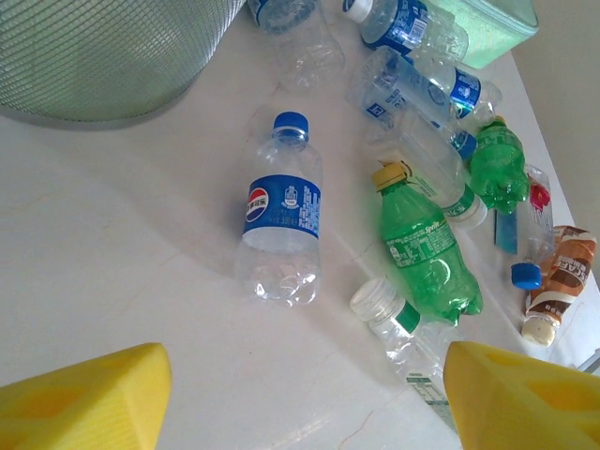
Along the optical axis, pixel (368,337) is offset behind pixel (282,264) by 0.079 m.
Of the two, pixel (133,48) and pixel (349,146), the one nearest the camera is pixel (133,48).
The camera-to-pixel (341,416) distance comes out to 0.303 m.
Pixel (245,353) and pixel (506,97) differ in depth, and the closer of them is pixel (245,353).
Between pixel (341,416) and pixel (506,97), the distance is 0.557 m.
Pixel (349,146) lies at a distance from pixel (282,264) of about 0.179 m.
